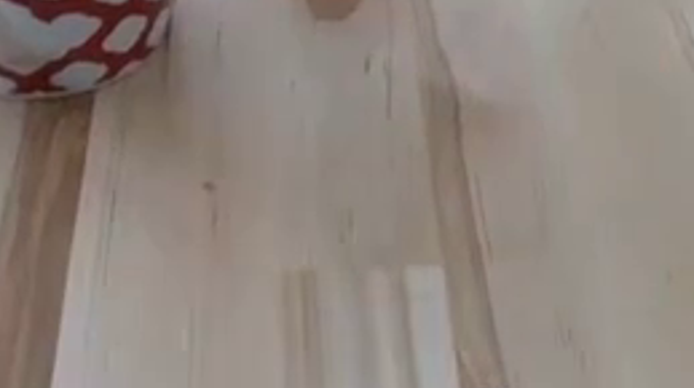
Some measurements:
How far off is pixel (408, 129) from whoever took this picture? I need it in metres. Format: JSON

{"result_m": 0.248}

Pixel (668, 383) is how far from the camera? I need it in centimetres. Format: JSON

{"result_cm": 19.4}

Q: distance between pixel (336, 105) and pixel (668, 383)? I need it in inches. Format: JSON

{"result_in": 4.7}

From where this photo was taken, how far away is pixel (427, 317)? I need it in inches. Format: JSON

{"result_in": 8.2}

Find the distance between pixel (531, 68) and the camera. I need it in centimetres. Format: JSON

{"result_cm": 26.5}

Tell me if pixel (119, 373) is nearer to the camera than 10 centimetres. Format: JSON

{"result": false}

